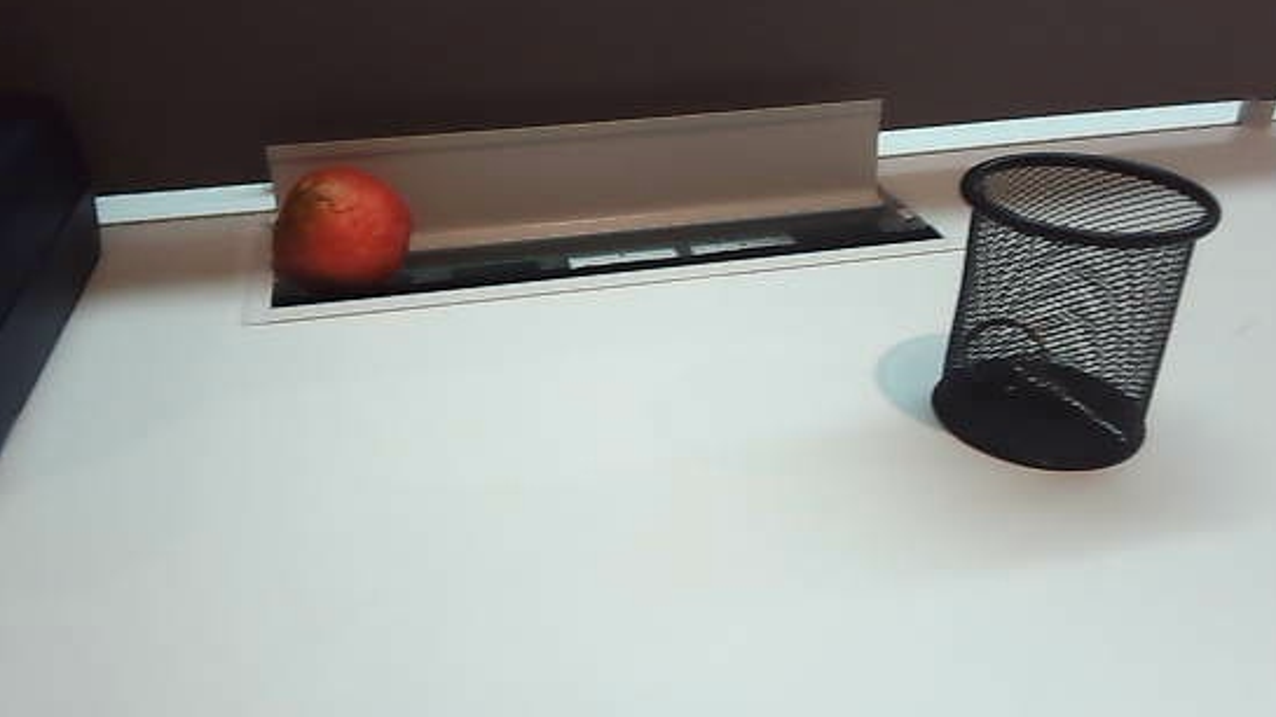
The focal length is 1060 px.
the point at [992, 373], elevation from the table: 2.9 centimeters.
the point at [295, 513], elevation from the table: 0.0 centimeters.
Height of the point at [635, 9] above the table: 11.1 centimeters.
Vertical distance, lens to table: 24.2 centimeters.
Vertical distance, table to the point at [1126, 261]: 8.7 centimeters.
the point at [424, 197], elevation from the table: 1.9 centimeters.
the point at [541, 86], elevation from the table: 7.0 centimeters.
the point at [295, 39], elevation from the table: 10.7 centimeters.
